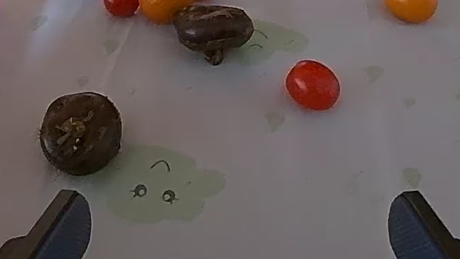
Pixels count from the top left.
Suppose you stand behind the camera facing the same way. Which shoulder, left or right, is the orange located at (x=412, y=0) closer to?
right

If you widened the canvas to add room next to the dark round fruit located at (x=82, y=127) on the side away from the red tomato located at (x=311, y=82), which edge would you extend, left or right?
left

Would the red tomato located at (x=311, y=82) have to move rightward in the image to sit directly above or below the dark round fruit located at (x=82, y=127)?
no

If a lamp at the camera lit two equally pale objects, which would get less light, the dark round fruit located at (x=82, y=127) or the orange located at (x=412, y=0)?
the orange

Would the orange located at (x=412, y=0) be in the half of this photo touching the neighbouring image if the neighbour went on the left?
no

Cutting a taut straight cable from the camera to each object, which object, the dark round fruit located at (x=82, y=127) or the orange located at (x=412, y=0), gets the longer cable?
the orange

